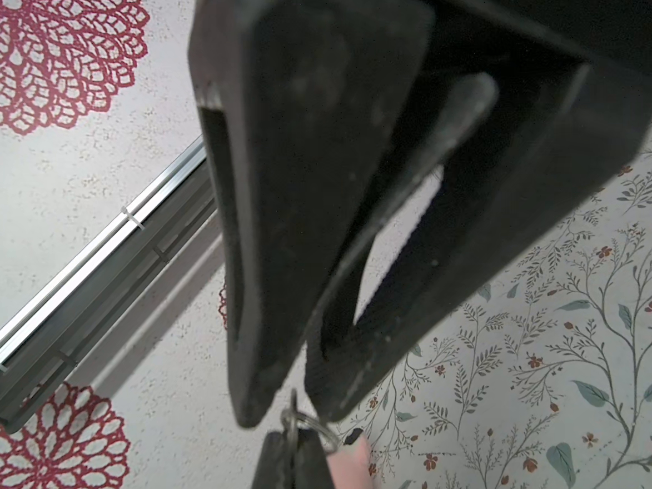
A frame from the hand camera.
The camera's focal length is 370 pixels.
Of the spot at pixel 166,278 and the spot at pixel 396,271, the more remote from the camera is the spot at pixel 166,278.
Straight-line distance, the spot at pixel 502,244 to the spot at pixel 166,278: twenty-three inches.
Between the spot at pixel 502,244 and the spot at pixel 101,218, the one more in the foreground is the spot at pixel 502,244.
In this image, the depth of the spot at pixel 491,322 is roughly nineteen inches.
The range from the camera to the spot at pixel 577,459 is twelve inches.
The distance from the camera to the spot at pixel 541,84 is two inches.
